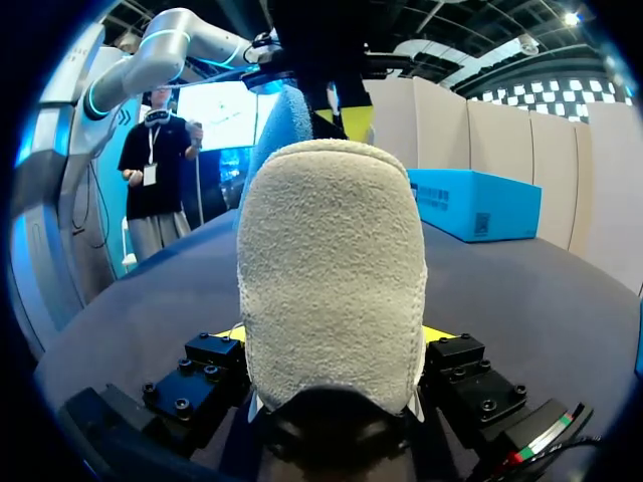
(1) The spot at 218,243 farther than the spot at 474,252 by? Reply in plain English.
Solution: 0.074 metres farther.
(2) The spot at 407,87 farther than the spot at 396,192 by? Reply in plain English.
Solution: 1.369 metres farther.
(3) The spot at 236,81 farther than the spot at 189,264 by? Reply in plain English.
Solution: 0.963 metres farther.
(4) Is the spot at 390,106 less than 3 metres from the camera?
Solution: Yes
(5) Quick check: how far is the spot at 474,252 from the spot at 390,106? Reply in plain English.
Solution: Around 1.760 metres.
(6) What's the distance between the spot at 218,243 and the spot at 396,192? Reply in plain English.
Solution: Around 0.412 metres.
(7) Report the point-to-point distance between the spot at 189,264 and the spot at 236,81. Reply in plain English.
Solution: Roughly 1.842 metres in a straight line.
